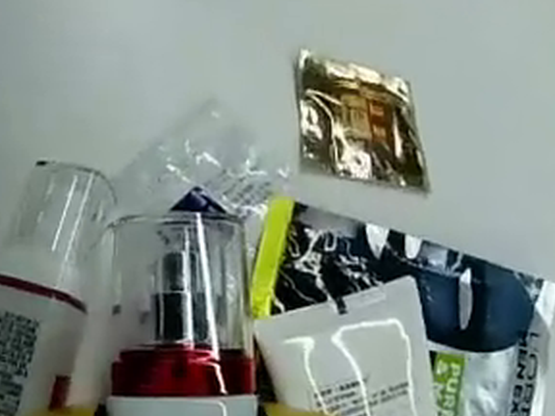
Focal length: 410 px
[request] Please tell me the depth of the spot at column 170, row 287 as seen from the camera.
Options: 0.093 m | 0.557 m | 0.169 m | 0.307 m
[reply] 0.093 m
[request] What's the camera depth reading for the spot at column 469, row 6?
Options: 0.595 m | 0.129 m | 0.277 m | 0.060 m
[reply] 0.277 m
[request] What is the true 3D distance from the spot at column 293, row 205 to the spot at column 16, row 145?
Options: 0.115 m | 0.067 m
[reply] 0.115 m
[request] Give me the range from the camera to the spot at column 293, row 205.
Options: 0.056 m | 0.157 m | 0.093 m
[reply] 0.157 m
[request] i need the depth for the spot at column 16, row 145
Options: 0.139 m | 0.268 m
[reply] 0.139 m
